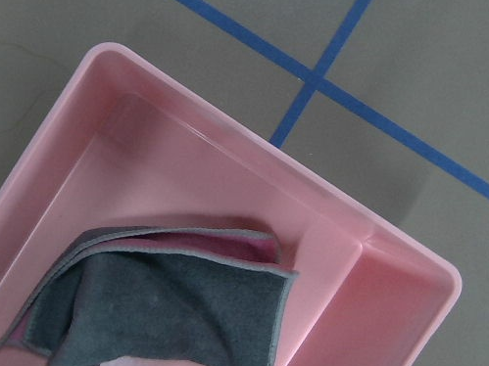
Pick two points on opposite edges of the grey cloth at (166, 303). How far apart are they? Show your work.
Actual size ≈ 21.0 cm
Edge pixels: (12, 325), (289, 287)
Size in pixels = sqrt((289 - 12)^2 + (325 - 287)^2) = 280 px
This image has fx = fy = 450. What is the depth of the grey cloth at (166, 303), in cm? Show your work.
Distance = focal length * actual size / size in pixels = 450 * 21.0 / 280 = 33.8 cm
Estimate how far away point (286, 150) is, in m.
0.351
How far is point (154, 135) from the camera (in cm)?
34.0
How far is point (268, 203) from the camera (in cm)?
35.1
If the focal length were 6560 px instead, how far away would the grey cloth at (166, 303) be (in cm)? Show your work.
Distance = focal length * actual size / size in pixels = 6560 * 21.0 / 280 = 492.0 cm
